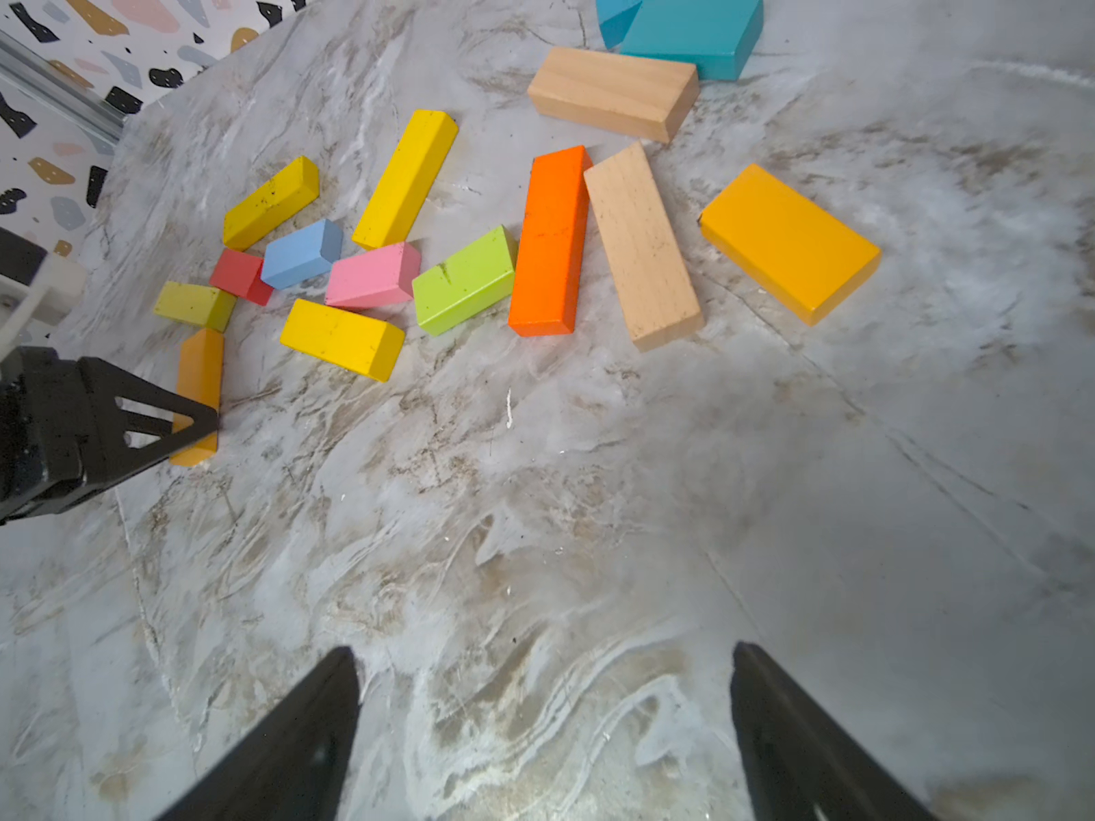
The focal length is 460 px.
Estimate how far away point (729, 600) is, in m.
0.16
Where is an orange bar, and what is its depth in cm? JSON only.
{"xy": [549, 263], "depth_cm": 21.6}
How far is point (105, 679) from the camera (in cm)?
30.8
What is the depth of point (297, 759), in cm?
7.2
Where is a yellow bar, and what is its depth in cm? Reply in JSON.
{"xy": [430, 129], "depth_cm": 28.4}
